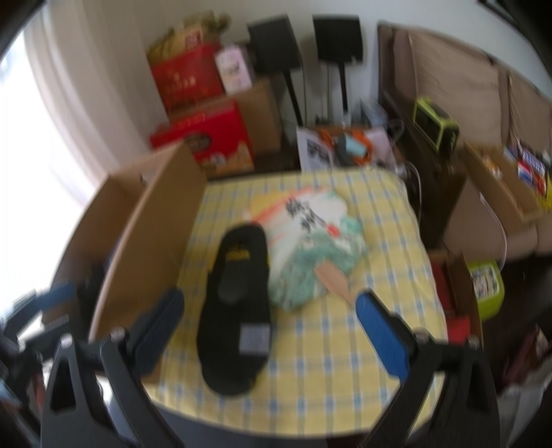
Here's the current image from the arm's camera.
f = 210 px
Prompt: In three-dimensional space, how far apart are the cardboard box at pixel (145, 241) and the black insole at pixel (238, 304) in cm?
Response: 14.3

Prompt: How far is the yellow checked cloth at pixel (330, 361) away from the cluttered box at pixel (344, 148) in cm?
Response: 64.6

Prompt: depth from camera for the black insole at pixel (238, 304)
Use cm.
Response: 24.4

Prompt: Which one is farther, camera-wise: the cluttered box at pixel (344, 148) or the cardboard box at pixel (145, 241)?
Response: cluttered box

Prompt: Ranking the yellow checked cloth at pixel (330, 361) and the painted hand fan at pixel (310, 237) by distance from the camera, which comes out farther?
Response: painted hand fan

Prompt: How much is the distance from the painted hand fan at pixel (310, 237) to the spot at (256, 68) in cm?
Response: 75.5

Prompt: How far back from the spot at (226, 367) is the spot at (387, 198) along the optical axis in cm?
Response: 10.6

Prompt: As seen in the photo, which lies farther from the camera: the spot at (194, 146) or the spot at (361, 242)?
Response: spot at (194, 146)

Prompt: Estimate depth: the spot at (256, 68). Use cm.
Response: 66.3

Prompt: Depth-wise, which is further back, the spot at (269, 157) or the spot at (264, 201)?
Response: spot at (269, 157)

